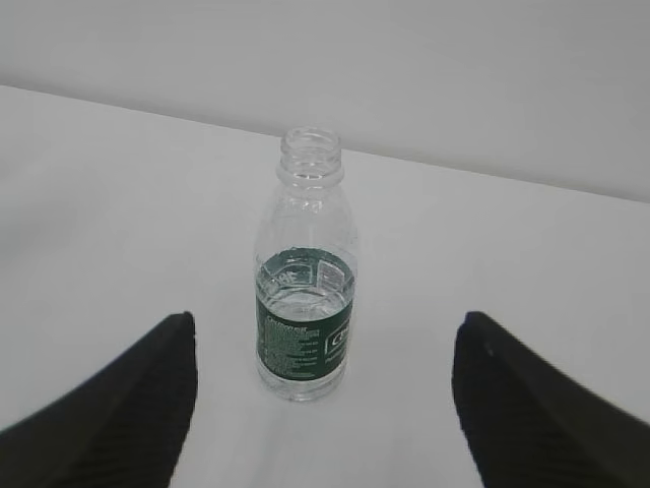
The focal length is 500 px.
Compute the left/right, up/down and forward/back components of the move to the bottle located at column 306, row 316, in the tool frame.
Left by 0.3 inches, down by 3.3 inches, forward by 5.0 inches.
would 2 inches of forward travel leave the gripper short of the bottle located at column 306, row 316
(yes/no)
Yes.
